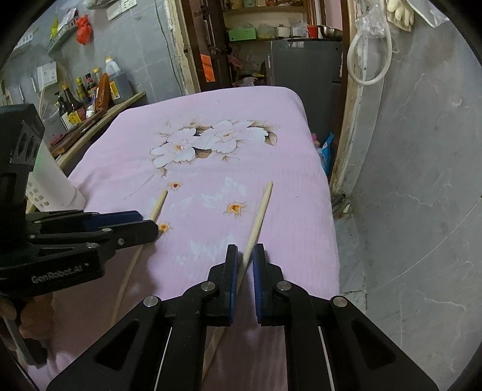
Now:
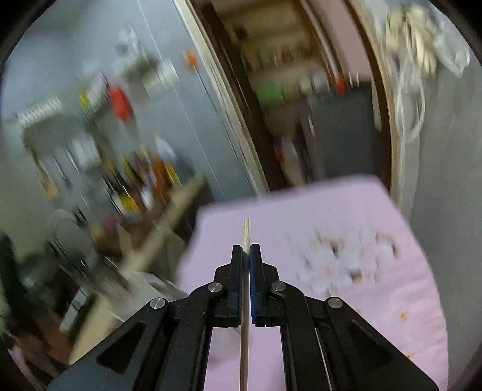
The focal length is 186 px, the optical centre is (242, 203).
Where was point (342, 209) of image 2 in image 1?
[232, 102]
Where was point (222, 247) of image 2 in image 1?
[116, 135]
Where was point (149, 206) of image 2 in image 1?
[88, 118]
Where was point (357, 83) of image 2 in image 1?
[331, 32]
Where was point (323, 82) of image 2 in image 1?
[303, 31]
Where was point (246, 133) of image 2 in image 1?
[188, 52]
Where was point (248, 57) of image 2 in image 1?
out of view
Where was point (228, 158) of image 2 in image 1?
[167, 75]
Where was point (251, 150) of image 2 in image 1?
[190, 68]
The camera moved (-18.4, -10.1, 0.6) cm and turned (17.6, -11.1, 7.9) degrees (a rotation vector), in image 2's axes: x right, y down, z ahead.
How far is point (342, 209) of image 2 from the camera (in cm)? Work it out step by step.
Same point in image 1: (232, 102)
Lens distortion: too large to triangulate
Depth by eye ≈ 35.5 cm
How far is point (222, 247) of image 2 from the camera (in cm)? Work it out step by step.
Same point in image 1: (116, 135)
Lens distortion: too large to triangulate
Depth by eye ≈ 40.3 cm
